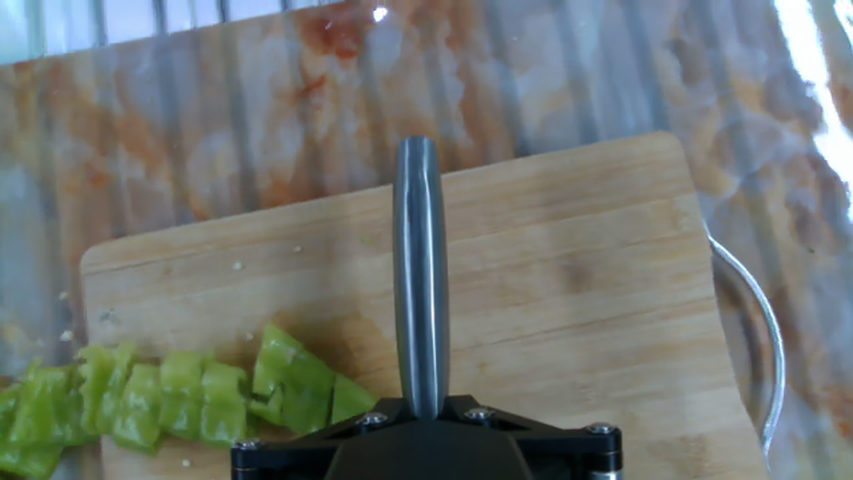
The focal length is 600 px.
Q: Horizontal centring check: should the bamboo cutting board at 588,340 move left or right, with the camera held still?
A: Left.
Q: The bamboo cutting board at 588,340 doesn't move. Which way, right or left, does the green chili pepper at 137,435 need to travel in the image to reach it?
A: Right.
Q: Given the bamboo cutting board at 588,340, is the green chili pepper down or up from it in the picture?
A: Down.
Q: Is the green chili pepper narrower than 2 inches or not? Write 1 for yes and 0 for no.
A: 1
